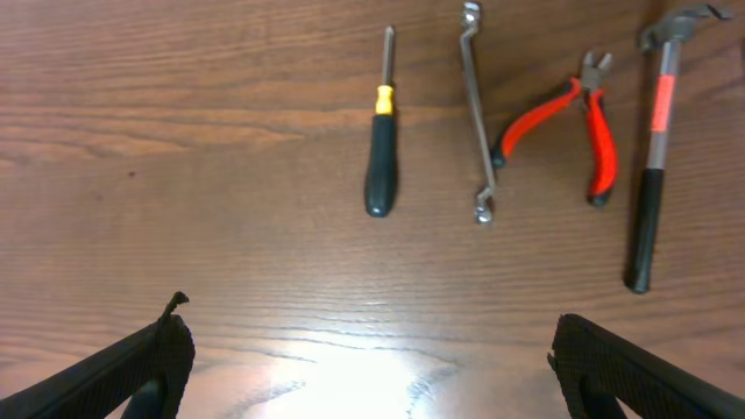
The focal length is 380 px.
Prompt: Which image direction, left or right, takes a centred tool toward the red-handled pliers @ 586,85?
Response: right

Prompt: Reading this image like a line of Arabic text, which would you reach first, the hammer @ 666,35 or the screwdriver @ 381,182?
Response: the hammer

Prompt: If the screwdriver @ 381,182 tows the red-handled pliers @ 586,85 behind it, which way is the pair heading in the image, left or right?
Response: left

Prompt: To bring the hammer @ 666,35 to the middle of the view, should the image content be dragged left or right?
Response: left

